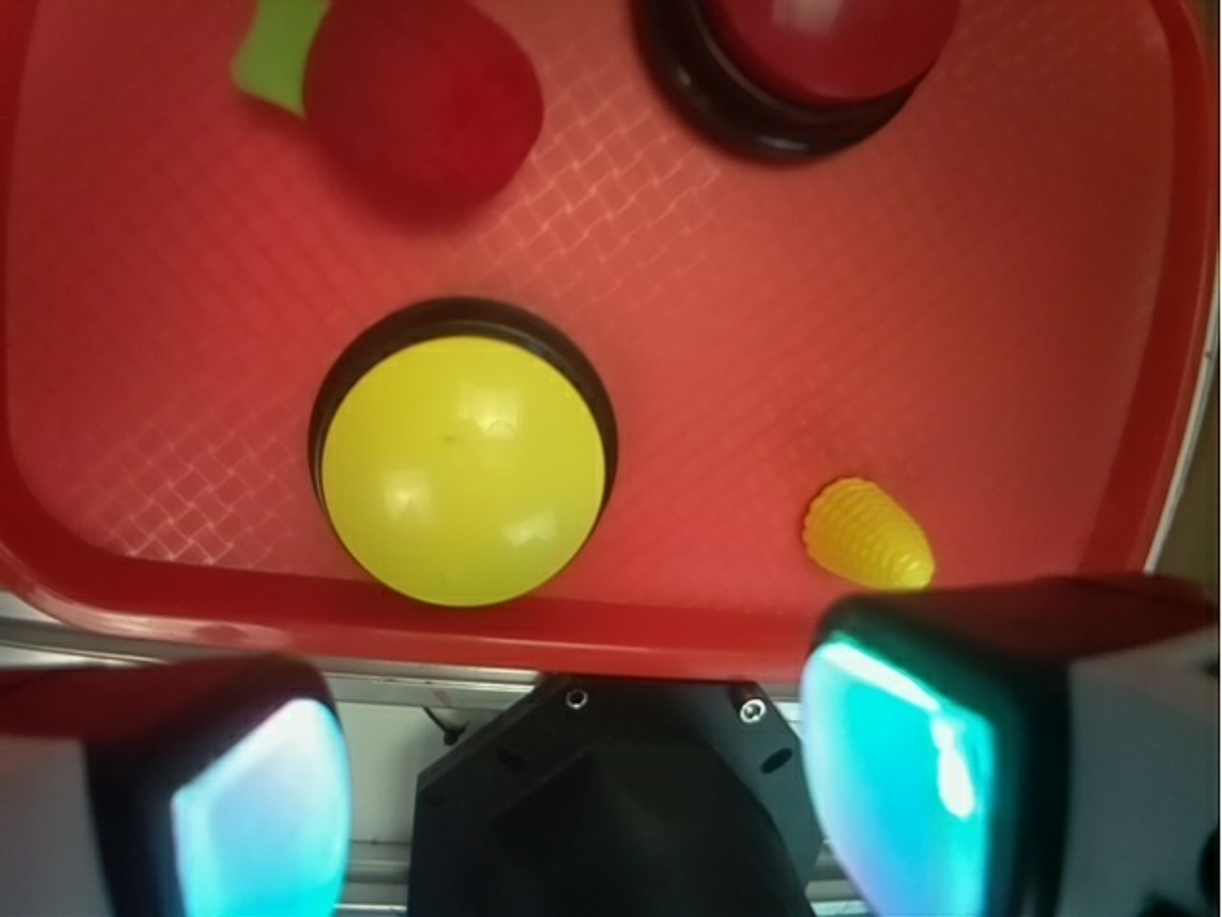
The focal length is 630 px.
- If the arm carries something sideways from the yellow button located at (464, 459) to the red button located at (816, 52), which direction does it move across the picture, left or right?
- Right
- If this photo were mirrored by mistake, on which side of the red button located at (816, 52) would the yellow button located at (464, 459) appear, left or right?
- Right
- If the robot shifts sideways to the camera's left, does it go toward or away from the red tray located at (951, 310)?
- Away from
